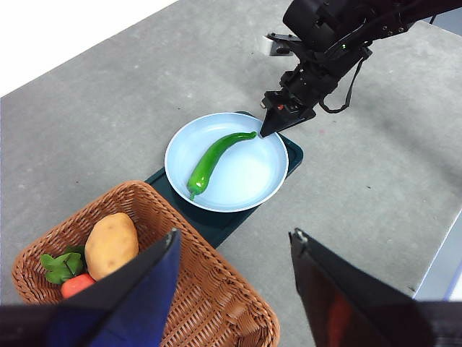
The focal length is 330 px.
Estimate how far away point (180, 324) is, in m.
0.409
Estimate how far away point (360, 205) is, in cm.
51.7
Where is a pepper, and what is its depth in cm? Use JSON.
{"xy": [198, 182], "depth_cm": 50.6}
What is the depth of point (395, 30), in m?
0.370
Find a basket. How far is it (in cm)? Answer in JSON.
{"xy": [217, 310], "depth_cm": 41.8}
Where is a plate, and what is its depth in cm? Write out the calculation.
Position in the image: (249, 173)
Opposite edges: (164, 162), (288, 162)
Size in pixels = 288 − 164 = 124 px
Real size ≈ 20.2 cm
Depth = focal length × real size / size in pixels = 330 × 20.2 / 124 = 53.8 cm
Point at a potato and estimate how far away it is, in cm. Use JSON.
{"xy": [111, 246], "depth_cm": 40.3}
